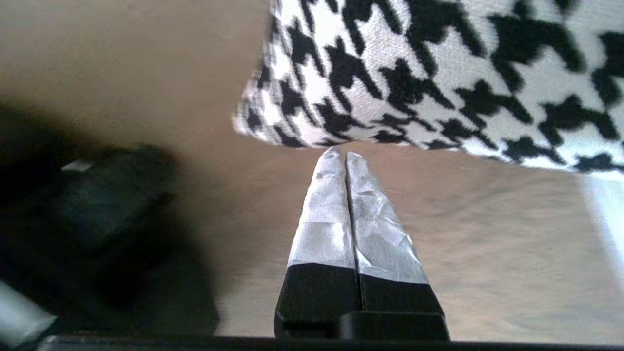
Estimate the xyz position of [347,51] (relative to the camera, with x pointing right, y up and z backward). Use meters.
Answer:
(0.009, 0.036, -0.090)

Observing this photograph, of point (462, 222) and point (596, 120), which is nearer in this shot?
point (596, 120)

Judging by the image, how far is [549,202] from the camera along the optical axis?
0.914 feet

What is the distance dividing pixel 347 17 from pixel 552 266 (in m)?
0.352

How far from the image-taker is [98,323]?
0.242m

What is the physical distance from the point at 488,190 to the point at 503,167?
26 millimetres

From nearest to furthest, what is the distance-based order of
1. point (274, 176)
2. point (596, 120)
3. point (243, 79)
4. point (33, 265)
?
point (596, 120) → point (33, 265) → point (243, 79) → point (274, 176)

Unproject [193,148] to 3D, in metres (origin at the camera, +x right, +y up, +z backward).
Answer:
(-0.137, 0.033, -0.359)

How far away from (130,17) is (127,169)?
0.462 feet

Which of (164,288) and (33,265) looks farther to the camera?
(164,288)

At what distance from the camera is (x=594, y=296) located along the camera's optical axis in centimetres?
32.2

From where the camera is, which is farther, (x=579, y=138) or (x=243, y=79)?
(x=243, y=79)

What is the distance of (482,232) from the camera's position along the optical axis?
1.034 feet

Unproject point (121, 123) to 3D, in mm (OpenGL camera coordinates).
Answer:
(-228, 64, -369)

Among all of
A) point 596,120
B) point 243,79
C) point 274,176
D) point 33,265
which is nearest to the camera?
point 596,120

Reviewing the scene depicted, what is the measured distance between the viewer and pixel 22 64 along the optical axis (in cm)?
36.0

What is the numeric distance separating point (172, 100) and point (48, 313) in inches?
8.33

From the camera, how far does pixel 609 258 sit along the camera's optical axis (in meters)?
0.293

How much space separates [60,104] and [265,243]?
0.304 metres

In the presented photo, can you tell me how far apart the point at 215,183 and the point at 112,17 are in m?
0.193

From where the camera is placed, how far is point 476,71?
0.081 meters

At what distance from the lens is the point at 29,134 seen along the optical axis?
0.328 meters

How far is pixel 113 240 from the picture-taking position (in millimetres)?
285
